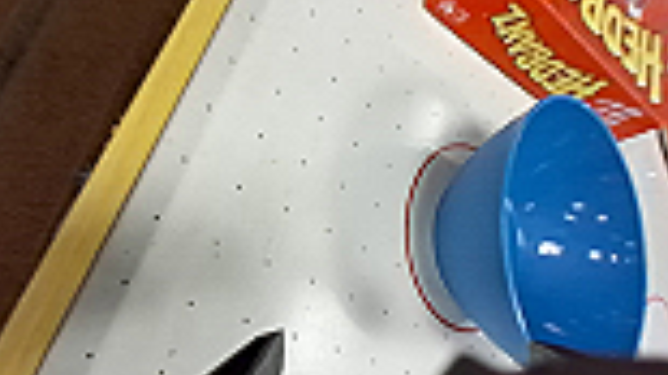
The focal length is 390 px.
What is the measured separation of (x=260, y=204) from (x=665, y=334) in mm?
500

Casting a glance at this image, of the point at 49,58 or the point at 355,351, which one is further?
the point at 49,58

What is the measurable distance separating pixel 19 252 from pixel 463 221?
33.42 inches

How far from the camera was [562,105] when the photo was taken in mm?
217

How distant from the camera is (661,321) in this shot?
0.432 m

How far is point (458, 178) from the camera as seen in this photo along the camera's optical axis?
215 mm

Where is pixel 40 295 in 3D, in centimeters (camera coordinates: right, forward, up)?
(-8.6, 11.5, -3.2)

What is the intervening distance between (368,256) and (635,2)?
13.06 inches

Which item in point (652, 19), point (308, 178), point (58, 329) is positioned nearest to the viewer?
point (58, 329)

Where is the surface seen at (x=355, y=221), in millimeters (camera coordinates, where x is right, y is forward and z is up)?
(11, 207, -18)

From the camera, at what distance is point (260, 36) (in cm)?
18.8

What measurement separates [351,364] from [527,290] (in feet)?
0.477

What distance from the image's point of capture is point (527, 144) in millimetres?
248

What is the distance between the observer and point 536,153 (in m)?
0.255

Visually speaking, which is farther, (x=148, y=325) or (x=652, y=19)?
(x=652, y=19)

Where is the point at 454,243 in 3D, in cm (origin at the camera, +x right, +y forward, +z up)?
(6.3, 20.3, -2.9)

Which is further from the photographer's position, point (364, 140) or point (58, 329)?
point (364, 140)

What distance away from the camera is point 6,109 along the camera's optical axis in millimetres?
745

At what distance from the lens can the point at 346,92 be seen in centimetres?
21.4

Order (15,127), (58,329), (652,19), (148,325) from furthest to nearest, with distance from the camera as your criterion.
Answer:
(15,127) → (652,19) → (148,325) → (58,329)

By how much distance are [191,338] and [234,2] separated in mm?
149

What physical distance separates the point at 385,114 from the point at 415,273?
0.310ft

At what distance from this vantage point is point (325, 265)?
19.3cm
